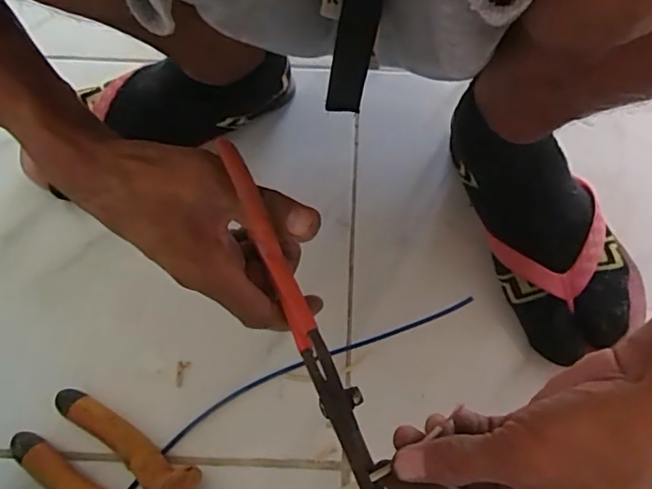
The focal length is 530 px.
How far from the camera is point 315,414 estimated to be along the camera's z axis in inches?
14.98

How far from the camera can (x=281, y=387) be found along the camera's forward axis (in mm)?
392

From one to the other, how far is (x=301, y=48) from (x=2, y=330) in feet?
1.03

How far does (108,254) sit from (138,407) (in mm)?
143

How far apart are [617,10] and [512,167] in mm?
277

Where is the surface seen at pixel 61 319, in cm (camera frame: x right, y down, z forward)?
(-21.0, 6.2, 42.6)

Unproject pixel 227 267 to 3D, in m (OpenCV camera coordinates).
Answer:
(-0.052, 0.014, 0.287)

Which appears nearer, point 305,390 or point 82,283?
point 305,390

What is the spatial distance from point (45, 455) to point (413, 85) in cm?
44.8

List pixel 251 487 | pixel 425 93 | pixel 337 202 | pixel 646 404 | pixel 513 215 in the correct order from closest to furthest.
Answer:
pixel 646 404 < pixel 251 487 < pixel 513 215 < pixel 337 202 < pixel 425 93

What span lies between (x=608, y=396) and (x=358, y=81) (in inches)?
9.76

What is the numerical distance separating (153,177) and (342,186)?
0.809 feet

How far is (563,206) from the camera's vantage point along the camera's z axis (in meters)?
0.42

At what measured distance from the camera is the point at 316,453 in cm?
36.3

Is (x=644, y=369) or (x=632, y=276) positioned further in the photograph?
(x=632, y=276)

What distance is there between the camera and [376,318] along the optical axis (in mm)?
412

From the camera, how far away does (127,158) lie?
0.27 metres

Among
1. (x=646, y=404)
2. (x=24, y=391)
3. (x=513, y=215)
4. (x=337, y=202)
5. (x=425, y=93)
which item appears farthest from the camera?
(x=425, y=93)

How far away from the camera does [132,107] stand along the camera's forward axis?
0.47 metres

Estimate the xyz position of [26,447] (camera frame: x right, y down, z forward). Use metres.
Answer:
(-0.200, 0.138, 0.349)

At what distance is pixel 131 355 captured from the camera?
40.6 cm

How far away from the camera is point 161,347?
40.8cm

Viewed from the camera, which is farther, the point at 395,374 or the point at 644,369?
the point at 395,374
